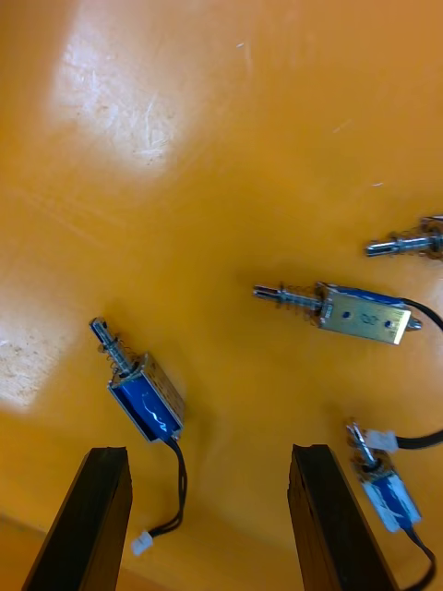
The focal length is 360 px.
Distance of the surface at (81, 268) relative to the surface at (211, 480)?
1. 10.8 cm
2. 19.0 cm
1
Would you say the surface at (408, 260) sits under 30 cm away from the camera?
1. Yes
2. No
1
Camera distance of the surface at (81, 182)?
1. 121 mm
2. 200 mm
1
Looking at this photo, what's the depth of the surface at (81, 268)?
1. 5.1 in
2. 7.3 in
1
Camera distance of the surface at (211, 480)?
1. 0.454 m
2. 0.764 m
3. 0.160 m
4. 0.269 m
3
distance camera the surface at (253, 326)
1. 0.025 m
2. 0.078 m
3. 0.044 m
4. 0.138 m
4
